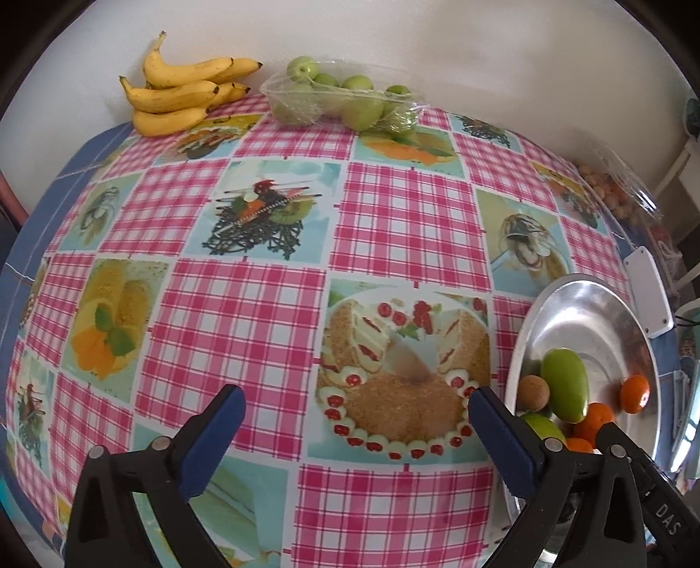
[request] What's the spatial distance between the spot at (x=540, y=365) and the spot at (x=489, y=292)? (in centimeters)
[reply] 6.9
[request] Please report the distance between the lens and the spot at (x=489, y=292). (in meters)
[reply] 0.184
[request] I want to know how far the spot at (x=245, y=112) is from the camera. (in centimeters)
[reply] 27.8
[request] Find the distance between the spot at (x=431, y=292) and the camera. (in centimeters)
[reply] 17.9
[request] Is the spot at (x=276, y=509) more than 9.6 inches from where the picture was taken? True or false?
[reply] false
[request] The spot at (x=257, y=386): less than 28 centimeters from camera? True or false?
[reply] true
